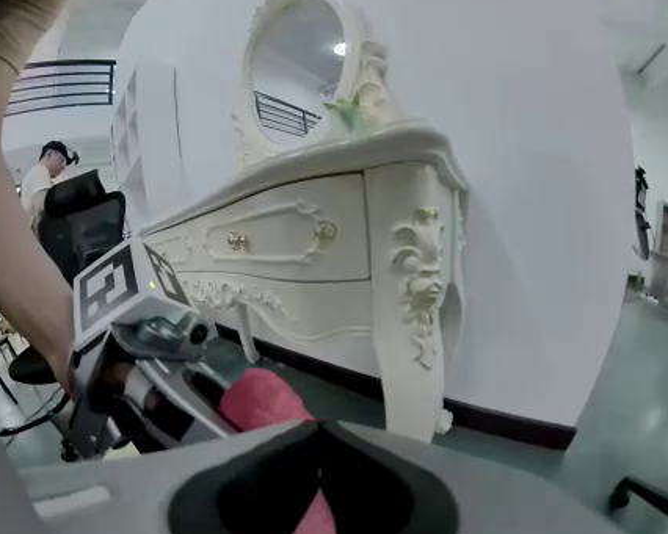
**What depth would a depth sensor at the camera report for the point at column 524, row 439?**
roughly 52.2 cm

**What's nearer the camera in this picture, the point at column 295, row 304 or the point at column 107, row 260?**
the point at column 107, row 260

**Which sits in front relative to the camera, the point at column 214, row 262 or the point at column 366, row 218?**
the point at column 366, row 218

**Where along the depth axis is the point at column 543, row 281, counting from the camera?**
roughly 49.4 cm

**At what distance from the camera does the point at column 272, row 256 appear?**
roughly 32.7 cm

